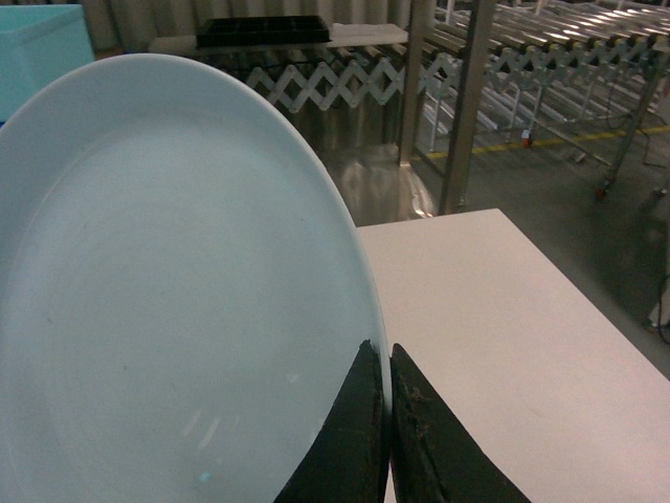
**Quick one: depth of pixel (336, 44)?
[A] 408.3 centimeters
[B] 248.9 centimeters
[C] 669.7 centimeters
[D] 151.7 centimeters**
[D]

**Need the farther of pixel (564, 368) and pixel (334, 449) from the camera.
[A] pixel (564, 368)
[B] pixel (334, 449)**
[A]

**Measure pixel (610, 427) to pixel (345, 333), straight line.
[A] 43.3 centimeters
[B] 85.5 centimeters
[C] 21.9 centimeters**
[A]

**How far off is pixel (267, 353) from whoever took this picture?
[A] 11.8 centimeters
[B] 5.6 centimeters
[C] 2.6 centimeters
[D] 1.2 centimeters**
[A]

**Out of pixel (610, 427) and pixel (345, 333), which is closer in?
[A] pixel (610, 427)
[B] pixel (345, 333)**
[B]

